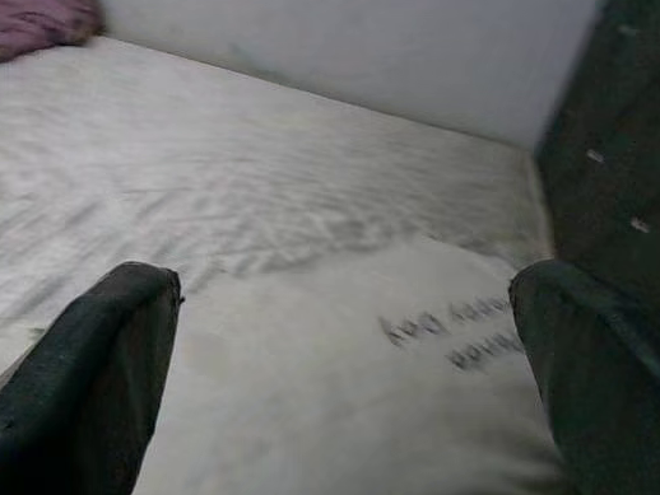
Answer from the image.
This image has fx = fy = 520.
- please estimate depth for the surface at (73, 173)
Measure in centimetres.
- 81.9 cm
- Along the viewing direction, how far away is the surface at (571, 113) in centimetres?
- 104.1 cm
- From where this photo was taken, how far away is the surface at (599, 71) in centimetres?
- 95.7 cm
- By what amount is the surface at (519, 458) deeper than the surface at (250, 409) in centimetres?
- 5.8 cm
